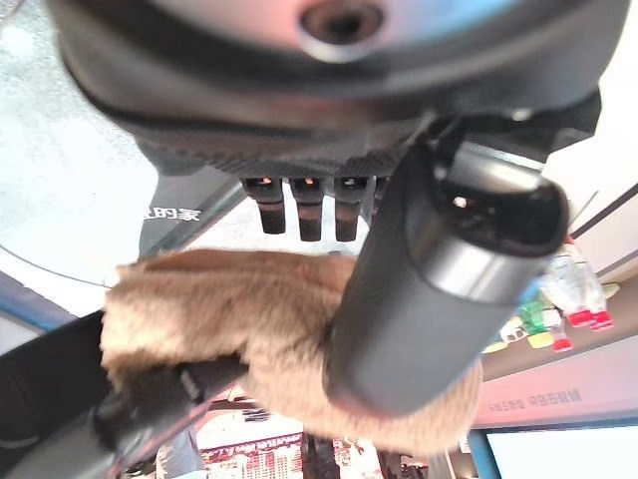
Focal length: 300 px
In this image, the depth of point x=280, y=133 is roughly 6 centimetres.
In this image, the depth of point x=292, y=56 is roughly 5 centimetres.
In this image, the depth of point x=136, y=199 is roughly 41 centimetres.
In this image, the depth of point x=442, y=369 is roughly 8 centimetres.
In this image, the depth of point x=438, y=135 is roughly 6 centimetres.
